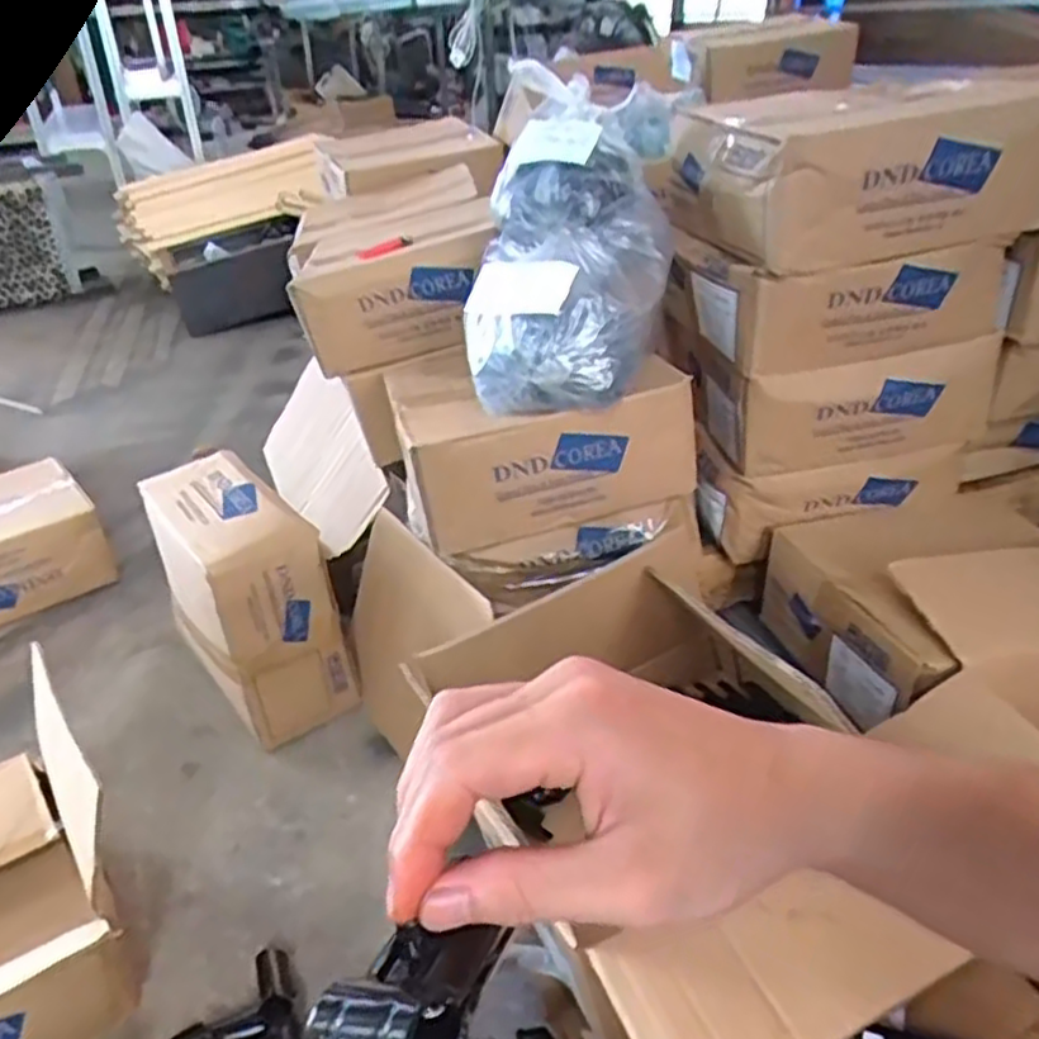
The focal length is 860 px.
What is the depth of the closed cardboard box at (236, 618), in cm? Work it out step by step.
Edge pixels: (211, 452), (289, 742)
Real size ~ 40.8 cm
Size in pixels = sqrt((289 - 211)**2 + (742 - 452)**2) = 300 px
Depth = focal length * real size / size in pixels = 860 * 40.8 / 300 = 117.0 cm
